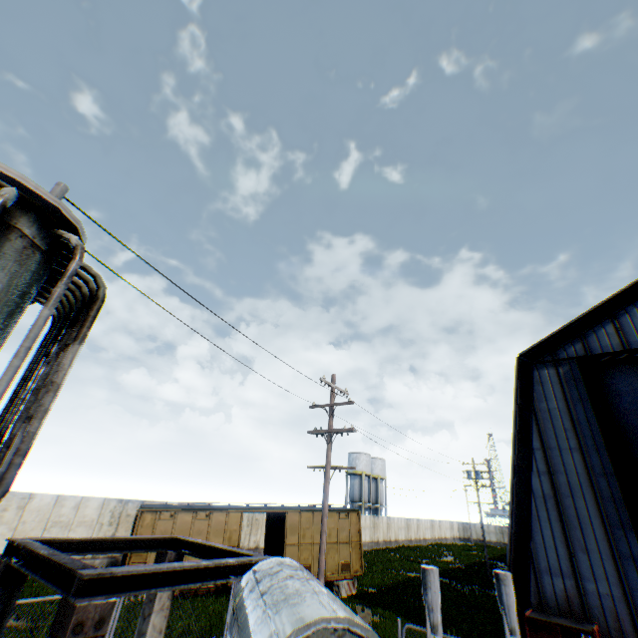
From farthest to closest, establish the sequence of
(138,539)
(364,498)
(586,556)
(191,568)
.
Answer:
(364,498) > (586,556) > (138,539) > (191,568)

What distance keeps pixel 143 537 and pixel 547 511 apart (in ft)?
49.1

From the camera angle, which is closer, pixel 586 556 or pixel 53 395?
pixel 53 395

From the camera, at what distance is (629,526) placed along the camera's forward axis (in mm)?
11430

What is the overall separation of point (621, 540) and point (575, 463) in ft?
8.64

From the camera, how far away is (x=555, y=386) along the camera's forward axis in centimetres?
1458

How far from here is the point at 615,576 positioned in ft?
36.4

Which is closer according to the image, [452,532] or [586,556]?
[586,556]

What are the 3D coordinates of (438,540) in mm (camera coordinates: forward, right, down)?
(57031, 21298, 39655)

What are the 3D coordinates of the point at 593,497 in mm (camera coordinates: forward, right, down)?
(12281, 10573, 6889)

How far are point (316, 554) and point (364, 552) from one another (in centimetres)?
2016

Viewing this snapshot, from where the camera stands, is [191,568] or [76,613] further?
[191,568]

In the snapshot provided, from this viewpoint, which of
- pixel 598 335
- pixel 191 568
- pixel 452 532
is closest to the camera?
pixel 191 568

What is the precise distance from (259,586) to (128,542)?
3.91m

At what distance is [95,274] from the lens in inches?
143

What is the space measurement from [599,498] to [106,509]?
2458 cm

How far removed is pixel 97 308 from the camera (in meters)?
3.56

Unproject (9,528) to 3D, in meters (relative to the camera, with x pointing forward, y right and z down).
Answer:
(15.52, -15.06, 10.21)

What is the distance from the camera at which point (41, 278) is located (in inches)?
121

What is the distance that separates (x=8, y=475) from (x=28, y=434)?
1.09 ft

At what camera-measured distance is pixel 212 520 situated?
16656 millimetres

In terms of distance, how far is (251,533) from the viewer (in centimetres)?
2642

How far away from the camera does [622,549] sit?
11289mm
